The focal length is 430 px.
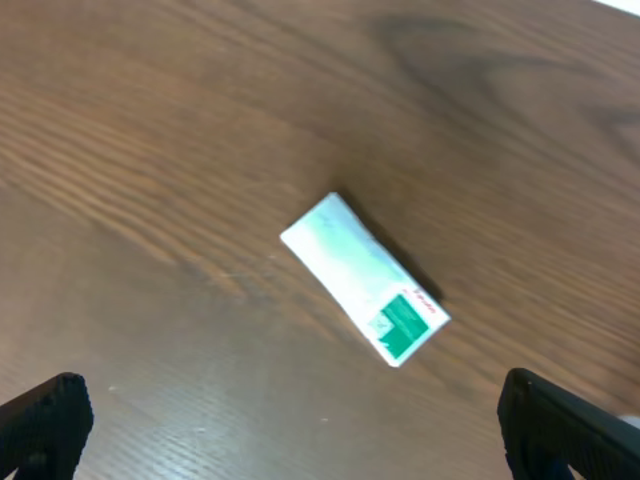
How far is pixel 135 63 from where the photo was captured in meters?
0.357

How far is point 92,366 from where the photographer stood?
1.018ft

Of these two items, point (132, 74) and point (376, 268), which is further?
point (132, 74)

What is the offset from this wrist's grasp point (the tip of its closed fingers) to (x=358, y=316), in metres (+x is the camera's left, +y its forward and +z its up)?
(-0.034, 0.206, -0.019)

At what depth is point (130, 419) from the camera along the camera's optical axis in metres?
0.305

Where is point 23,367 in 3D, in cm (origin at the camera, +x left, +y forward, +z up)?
(22.4, 30.7, -9.6)

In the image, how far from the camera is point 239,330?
321 millimetres

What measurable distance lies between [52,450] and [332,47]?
0.357m

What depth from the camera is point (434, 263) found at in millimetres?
338

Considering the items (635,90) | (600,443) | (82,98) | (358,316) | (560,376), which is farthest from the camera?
(635,90)

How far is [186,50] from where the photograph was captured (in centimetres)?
36.1

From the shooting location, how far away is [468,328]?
330mm

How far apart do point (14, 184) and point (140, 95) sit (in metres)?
0.127

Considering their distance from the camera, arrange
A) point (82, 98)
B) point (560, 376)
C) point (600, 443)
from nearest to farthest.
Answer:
point (600, 443) < point (560, 376) < point (82, 98)

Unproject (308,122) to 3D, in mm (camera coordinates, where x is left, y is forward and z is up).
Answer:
(10, 354, 96)

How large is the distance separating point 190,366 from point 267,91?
22.8 centimetres

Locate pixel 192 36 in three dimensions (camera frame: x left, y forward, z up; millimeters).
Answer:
(110, 364, 175)

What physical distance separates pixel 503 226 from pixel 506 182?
36 mm

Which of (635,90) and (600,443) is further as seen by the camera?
(635,90)

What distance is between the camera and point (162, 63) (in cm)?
35.8

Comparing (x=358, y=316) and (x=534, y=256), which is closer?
(x=358, y=316)

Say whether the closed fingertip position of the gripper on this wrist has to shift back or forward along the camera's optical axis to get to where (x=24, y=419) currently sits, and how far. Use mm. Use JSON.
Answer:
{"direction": "back", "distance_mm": 21}

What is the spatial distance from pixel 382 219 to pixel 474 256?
75 millimetres

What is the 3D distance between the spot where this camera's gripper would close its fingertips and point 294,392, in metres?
0.234

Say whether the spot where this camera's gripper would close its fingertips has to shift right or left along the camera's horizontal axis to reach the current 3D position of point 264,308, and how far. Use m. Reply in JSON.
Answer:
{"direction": "left", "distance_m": 0.033}

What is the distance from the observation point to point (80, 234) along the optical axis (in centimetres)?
32.8

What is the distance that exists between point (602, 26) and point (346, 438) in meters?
0.394
